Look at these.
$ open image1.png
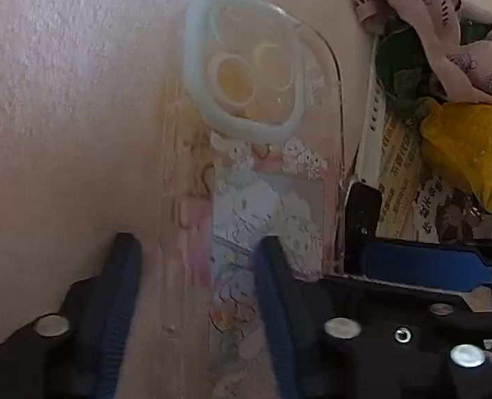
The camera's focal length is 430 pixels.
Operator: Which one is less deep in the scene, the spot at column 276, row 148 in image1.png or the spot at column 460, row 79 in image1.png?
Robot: the spot at column 276, row 148 in image1.png
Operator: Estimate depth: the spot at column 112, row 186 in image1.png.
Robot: 4.0in
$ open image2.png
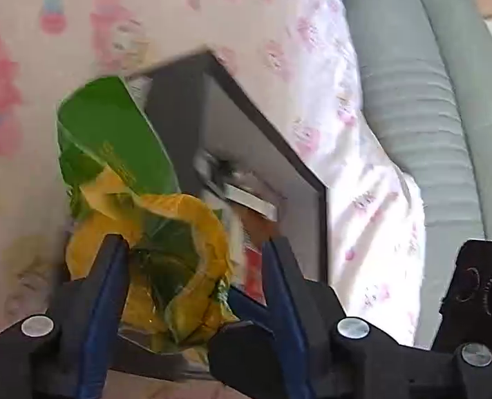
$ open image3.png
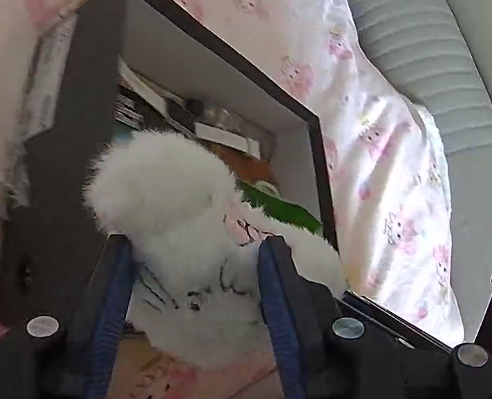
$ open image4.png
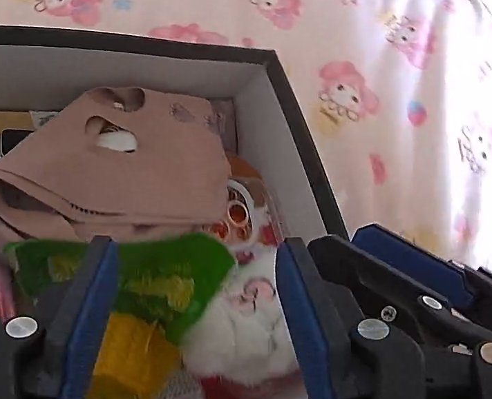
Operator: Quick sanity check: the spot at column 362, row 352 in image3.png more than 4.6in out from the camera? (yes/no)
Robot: no
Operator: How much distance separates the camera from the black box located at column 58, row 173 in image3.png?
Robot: 8.9in
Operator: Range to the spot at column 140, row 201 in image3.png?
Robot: 4.8in
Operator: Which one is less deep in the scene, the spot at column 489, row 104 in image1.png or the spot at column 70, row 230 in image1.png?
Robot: the spot at column 70, row 230 in image1.png
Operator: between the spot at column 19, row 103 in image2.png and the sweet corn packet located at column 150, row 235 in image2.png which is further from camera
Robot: the spot at column 19, row 103 in image2.png
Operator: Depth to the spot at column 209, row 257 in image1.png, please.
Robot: 4.4in
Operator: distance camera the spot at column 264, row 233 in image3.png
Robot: 5.3in
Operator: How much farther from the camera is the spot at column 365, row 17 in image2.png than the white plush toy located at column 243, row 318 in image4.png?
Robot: 42.3in
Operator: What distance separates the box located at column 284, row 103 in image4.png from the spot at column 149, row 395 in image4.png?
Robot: 8.3in
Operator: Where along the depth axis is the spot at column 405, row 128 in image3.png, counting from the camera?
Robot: 30.6in
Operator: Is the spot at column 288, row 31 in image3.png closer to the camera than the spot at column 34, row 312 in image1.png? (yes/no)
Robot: no
